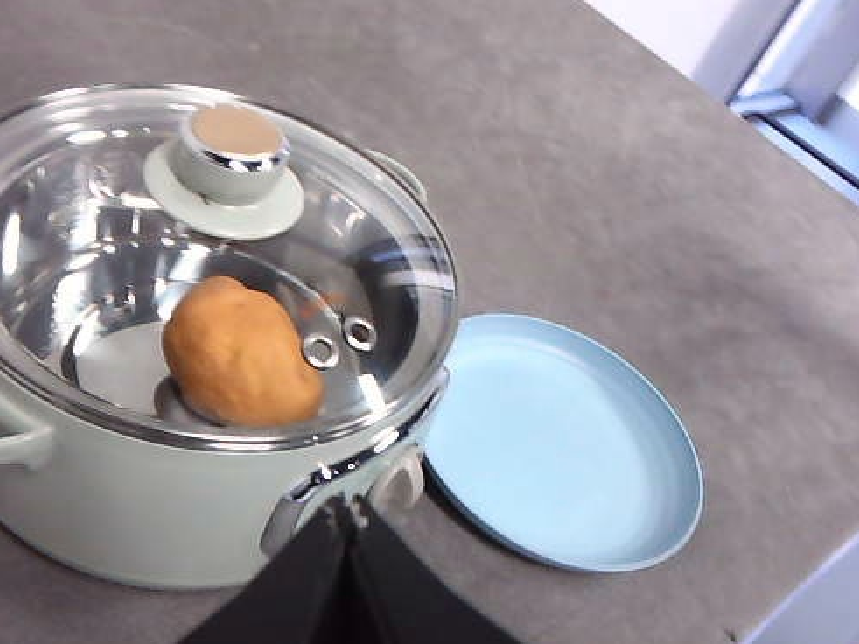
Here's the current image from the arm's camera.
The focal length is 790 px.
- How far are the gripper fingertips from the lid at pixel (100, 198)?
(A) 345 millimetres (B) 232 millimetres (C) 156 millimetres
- A
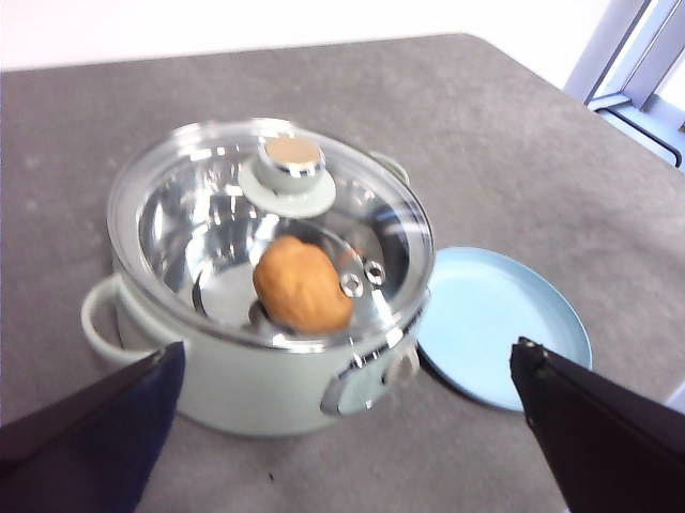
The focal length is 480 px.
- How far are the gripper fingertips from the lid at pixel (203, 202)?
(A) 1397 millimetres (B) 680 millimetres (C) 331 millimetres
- C
